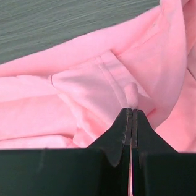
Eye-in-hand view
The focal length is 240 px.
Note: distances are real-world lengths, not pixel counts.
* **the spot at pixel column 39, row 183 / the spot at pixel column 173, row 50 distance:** 225 millimetres.
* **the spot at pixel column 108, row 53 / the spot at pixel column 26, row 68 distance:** 141 millimetres.
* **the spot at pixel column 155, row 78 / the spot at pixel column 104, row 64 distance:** 72 millimetres.
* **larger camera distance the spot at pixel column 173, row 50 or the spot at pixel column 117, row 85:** The spot at pixel column 117, row 85.
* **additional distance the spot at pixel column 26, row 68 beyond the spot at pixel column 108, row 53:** 78 millimetres.
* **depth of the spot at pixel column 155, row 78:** 259 millimetres.
